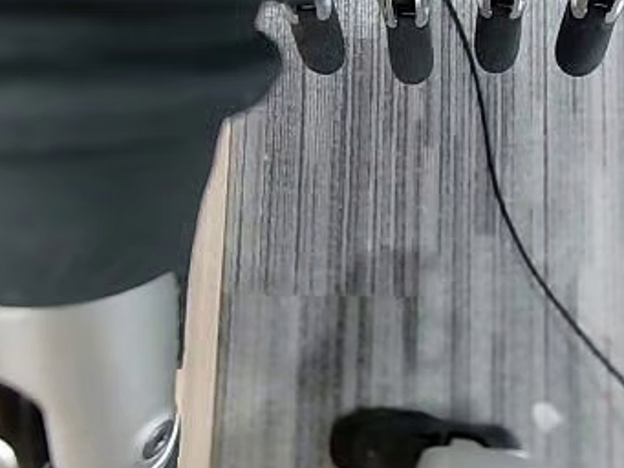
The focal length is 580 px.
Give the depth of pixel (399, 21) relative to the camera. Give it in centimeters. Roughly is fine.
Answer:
Around 17 cm.
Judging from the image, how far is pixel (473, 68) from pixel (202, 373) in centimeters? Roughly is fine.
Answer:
42 cm
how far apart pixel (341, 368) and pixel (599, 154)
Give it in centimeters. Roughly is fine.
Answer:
My estimate is 35 cm.
